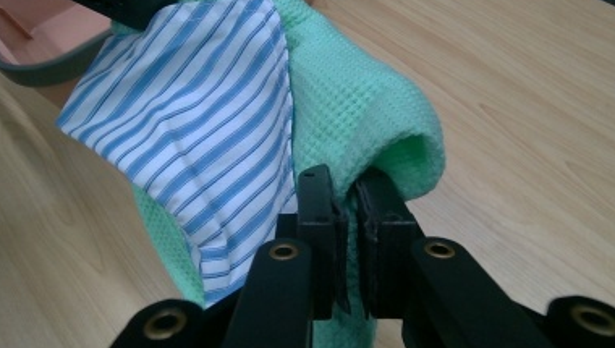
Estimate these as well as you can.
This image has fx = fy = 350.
[request] Is point (x=585, y=55) in front of point (x=306, y=117), as seen from the camera?
[reply] No.
[request] What's the camera's distance to point (x=355, y=104) in cm?
[reply] 9.3 centimeters.
[request] Which one is more in the foreground, point (x=487, y=15) or point (x=491, y=165)?
[reply] Point (x=491, y=165).
[request] Identify whichever of point (x=157, y=0) and point (x=441, y=44) lies farther from the camera.
[reply] Point (x=441, y=44).
[request] Tell me the distance between point (x=487, y=15) and point (x=585, y=55). I need it in cm.
[reply] 9.1 centimeters.
[request] Judging from the image, how far is point (x=355, y=104) from point (x=441, y=44) in cm?
[reply] 27.2 centimeters.
